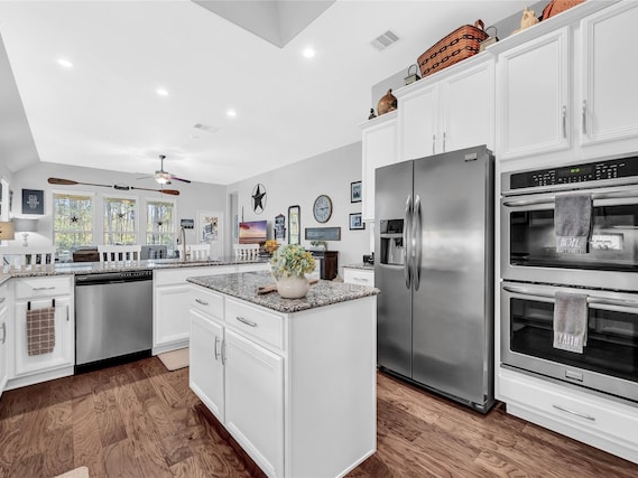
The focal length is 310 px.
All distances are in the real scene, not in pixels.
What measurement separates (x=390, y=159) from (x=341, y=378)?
2179 mm

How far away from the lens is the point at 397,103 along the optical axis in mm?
2880

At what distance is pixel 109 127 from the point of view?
4802mm

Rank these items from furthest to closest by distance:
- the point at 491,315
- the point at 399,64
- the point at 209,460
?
the point at 399,64 > the point at 491,315 > the point at 209,460

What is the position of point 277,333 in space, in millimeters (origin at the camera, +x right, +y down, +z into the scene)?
(-188, 422, 1373)

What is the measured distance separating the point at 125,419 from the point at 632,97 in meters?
3.51

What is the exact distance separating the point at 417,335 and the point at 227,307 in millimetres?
1469

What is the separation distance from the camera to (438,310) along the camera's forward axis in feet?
7.35

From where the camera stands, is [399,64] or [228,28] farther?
[399,64]

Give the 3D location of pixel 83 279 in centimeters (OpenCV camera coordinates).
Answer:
(-207, 35, 267)

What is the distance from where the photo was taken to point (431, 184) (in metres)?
2.30

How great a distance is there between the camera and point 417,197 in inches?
93.3

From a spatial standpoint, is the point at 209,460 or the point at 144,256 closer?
the point at 209,460

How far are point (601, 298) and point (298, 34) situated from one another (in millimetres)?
2906

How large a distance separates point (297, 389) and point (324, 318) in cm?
33

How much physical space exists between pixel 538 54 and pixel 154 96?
397 cm

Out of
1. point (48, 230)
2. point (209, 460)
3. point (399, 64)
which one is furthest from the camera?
point (48, 230)

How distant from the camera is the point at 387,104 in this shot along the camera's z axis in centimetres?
303

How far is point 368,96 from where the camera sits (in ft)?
12.7

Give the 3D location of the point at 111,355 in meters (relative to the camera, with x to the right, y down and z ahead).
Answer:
(-1.94, 1.09, 2.84)

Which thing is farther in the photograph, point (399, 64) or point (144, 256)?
point (144, 256)

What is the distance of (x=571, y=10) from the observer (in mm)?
1735

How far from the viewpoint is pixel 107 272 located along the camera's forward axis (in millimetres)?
2783
